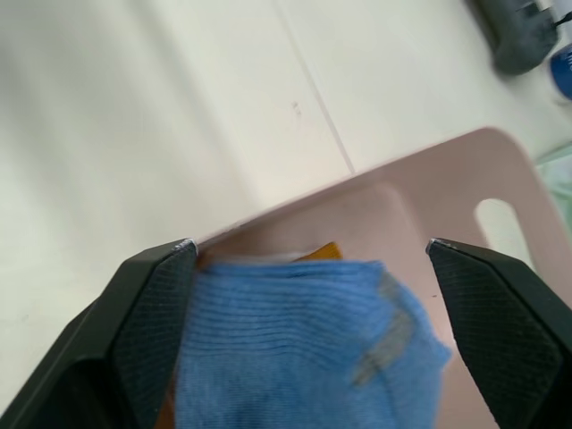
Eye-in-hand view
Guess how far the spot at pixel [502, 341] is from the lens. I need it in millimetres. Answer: 69 mm
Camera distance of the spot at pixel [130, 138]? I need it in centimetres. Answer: 20.6 cm
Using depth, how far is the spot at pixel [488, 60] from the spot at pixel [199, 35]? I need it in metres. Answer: 0.315 m
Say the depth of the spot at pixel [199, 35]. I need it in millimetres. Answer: 234 mm
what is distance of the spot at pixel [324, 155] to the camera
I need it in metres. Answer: 0.261 m
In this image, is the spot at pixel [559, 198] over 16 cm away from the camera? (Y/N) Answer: Y
